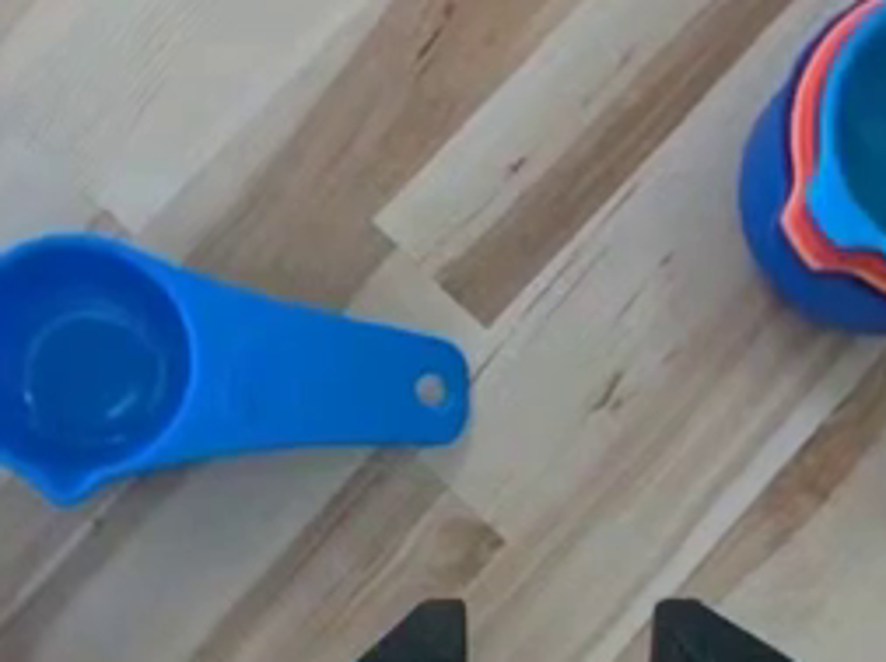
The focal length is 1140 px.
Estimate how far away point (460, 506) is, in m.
0.32
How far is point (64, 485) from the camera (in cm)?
27.5
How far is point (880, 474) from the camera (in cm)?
32.5
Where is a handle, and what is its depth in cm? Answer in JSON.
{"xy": [309, 380], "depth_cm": 29.1}
